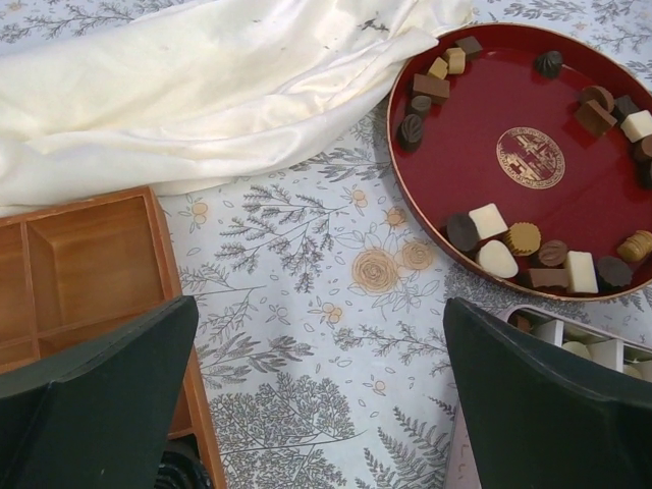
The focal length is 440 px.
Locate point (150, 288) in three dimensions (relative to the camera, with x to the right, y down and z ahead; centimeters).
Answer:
(-13.6, 3.4, 33.8)

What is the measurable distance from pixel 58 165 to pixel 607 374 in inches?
13.19

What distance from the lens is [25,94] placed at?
33.1 centimetres

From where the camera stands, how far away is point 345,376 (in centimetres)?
33.3

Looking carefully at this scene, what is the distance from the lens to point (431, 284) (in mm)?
369

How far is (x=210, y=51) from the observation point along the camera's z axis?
0.37 meters

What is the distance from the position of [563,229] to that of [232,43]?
0.34 m

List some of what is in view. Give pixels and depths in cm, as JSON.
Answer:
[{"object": "cream cloth", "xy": [149, 101], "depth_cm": 36.5}, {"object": "red plate", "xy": [494, 101], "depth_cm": 44.8}, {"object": "wooden tray", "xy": [87, 265], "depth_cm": 33.9}]

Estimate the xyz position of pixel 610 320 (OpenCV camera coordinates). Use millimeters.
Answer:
(248, 66, 376)

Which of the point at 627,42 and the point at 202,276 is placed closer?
the point at 202,276

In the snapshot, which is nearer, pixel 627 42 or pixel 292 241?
pixel 292 241

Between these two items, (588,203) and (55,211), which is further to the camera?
(588,203)

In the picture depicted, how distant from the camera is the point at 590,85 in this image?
1.549ft

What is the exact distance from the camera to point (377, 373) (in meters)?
0.34

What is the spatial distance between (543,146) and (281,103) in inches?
10.34

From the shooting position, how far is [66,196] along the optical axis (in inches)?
12.18

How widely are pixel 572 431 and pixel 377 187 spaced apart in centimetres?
33.6

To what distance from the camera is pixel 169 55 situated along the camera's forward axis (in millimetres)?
357
